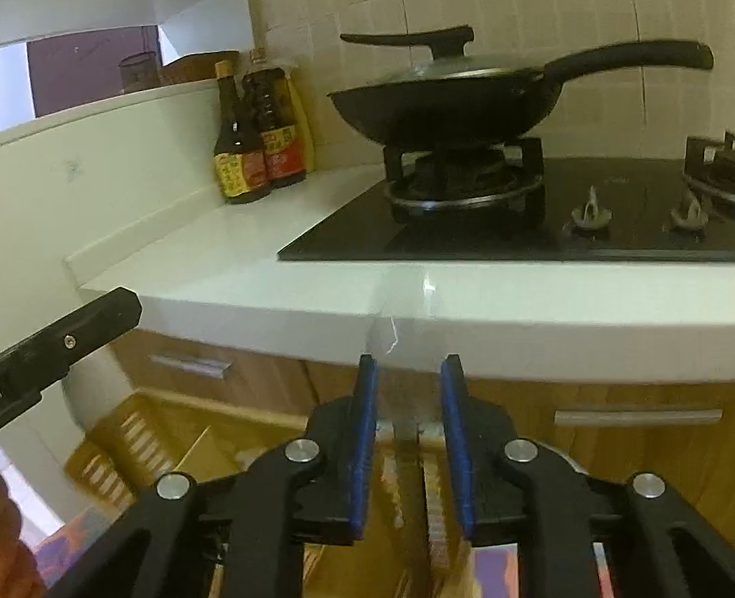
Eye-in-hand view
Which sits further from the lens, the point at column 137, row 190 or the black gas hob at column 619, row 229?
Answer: The point at column 137, row 190
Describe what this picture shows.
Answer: A black two-jaw gripper with blue pads points toward a kitchen counter, where a lidded black pan sits on a gas stove and dark bottles with yellow and red labels stand to the left, above wooden drawers and a yellow plastic basket.
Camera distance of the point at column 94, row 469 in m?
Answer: About 0.173 meters
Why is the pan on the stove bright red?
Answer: The pan on the stove is actually black, not red.
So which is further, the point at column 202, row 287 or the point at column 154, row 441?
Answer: The point at column 202, row 287
